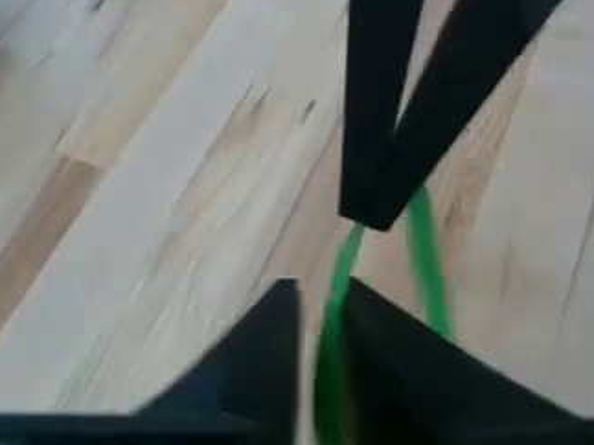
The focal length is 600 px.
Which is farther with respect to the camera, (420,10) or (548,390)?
(548,390)

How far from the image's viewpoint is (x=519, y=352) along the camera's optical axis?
0.777 ft

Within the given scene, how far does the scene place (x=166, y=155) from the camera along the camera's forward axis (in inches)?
11.88

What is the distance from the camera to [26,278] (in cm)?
27.7

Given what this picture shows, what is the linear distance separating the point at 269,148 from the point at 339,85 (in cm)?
5.1

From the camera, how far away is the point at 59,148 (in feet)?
1.024

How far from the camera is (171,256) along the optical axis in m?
0.274

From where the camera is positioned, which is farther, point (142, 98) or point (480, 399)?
point (142, 98)

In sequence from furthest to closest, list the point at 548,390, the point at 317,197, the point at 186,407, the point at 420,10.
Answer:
the point at 317,197 > the point at 548,390 > the point at 420,10 > the point at 186,407

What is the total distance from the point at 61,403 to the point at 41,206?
0.334ft

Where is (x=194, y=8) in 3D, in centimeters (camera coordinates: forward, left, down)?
(35.2, 6.3, -12.9)

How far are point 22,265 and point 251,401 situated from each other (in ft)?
0.827

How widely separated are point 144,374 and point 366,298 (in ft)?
0.584

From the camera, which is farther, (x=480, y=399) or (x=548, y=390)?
(x=548, y=390)

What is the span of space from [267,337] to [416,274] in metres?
0.185

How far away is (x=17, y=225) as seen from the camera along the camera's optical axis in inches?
11.49

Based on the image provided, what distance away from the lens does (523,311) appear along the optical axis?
24.4cm

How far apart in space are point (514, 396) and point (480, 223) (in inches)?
8.15

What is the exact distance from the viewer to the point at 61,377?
0.252 metres

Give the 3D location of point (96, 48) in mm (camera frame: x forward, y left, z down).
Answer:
(345, 120, -104)

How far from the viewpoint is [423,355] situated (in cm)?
7.5

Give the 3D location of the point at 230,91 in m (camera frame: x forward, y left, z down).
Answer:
(0.317, 0.036, -0.071)

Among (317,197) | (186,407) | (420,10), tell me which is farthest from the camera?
(317,197)
